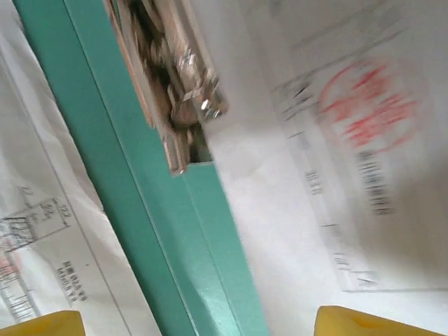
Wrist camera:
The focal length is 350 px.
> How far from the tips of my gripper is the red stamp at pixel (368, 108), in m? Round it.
0.08 m.
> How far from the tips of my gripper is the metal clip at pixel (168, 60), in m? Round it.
0.09 m.
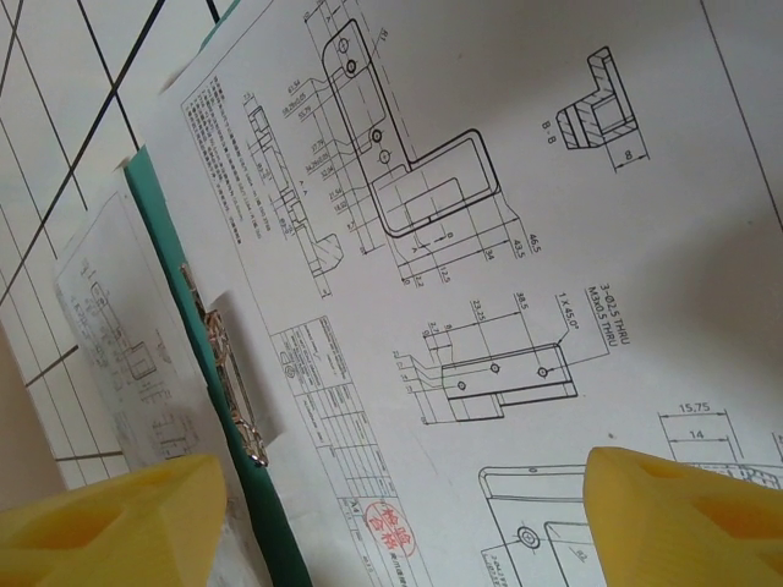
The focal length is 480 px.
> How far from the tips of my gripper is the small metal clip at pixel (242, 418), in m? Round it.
0.15 m.
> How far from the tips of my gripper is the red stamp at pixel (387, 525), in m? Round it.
0.12 m.
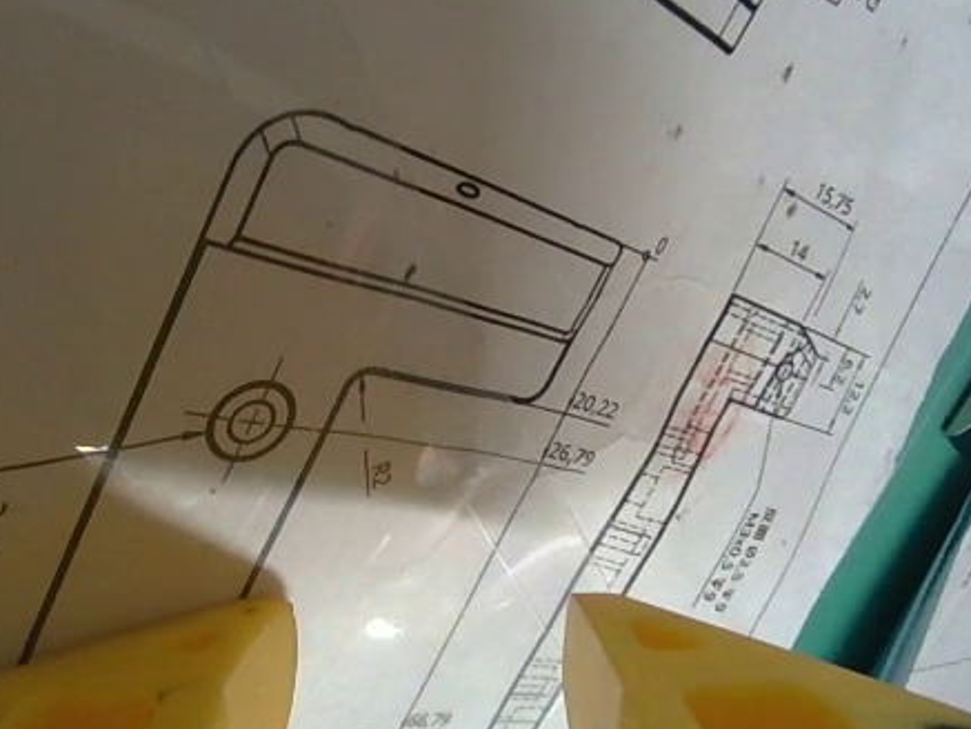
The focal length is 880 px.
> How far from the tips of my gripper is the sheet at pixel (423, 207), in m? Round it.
0.05 m.
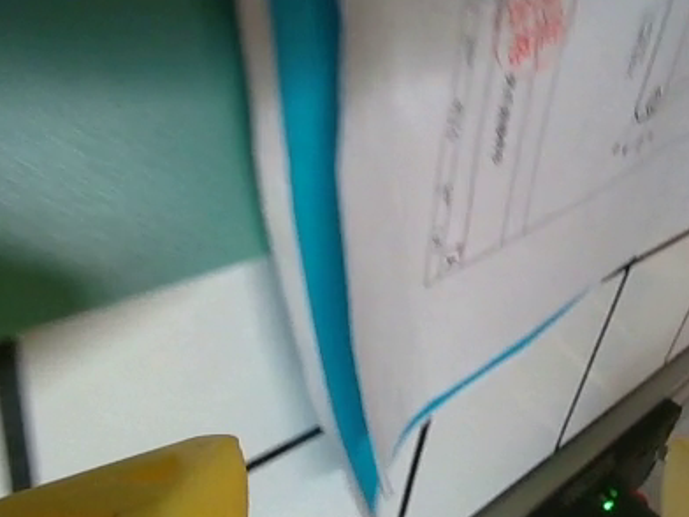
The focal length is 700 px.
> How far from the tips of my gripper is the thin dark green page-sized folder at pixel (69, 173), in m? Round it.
0.06 m.
